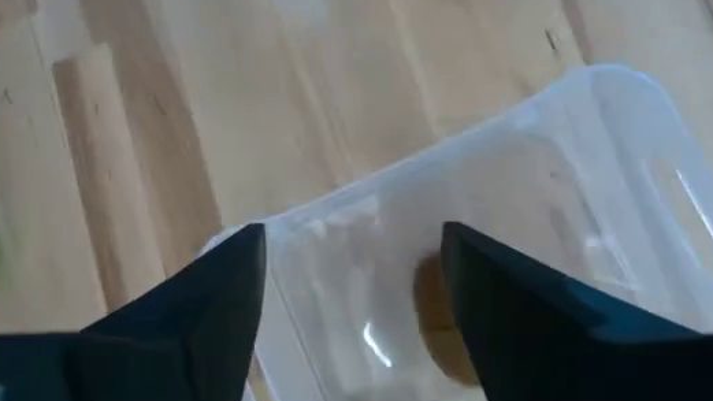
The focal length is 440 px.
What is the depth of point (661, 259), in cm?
23.1
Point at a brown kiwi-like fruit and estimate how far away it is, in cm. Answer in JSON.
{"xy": [441, 334], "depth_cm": 24.7}
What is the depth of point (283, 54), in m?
0.275
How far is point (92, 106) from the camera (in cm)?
29.6
